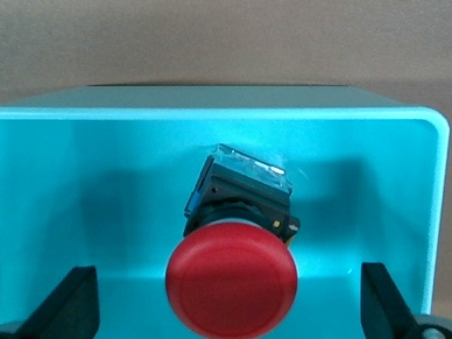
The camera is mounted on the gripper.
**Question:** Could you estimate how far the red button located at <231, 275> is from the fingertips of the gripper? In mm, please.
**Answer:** 42

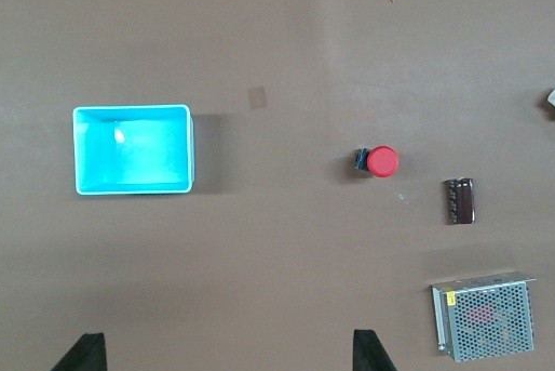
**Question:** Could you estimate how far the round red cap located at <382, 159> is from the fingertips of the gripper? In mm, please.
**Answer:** 391

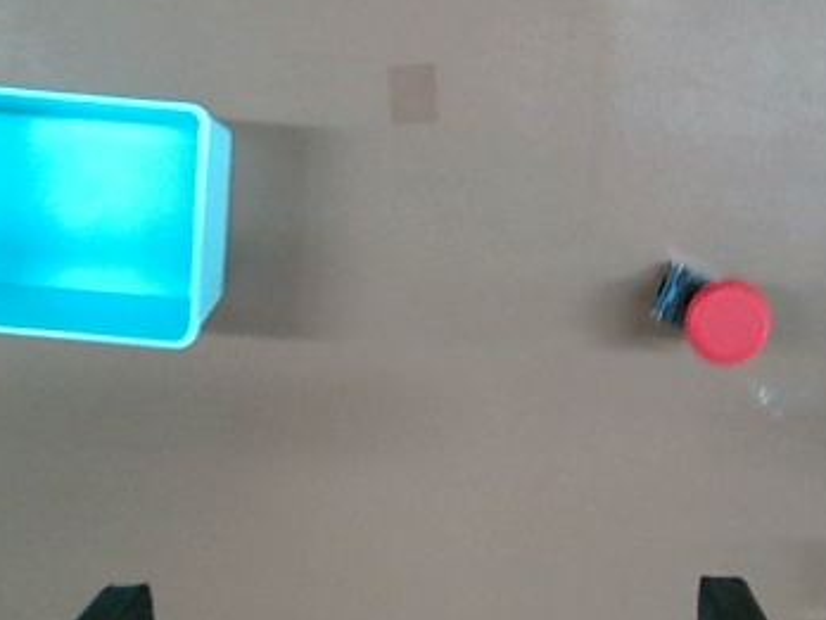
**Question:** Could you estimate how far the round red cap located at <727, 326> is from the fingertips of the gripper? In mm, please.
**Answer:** 273

